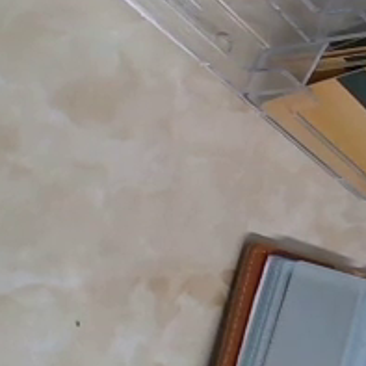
Relative to the camera, pixel (138, 190) sits at a depth of 264 mm.
Relative to the camera, pixel (259, 74) sits at a depth of 290 mm.
Relative to the camera, pixel (116, 87) sits at a depth of 251 mm.
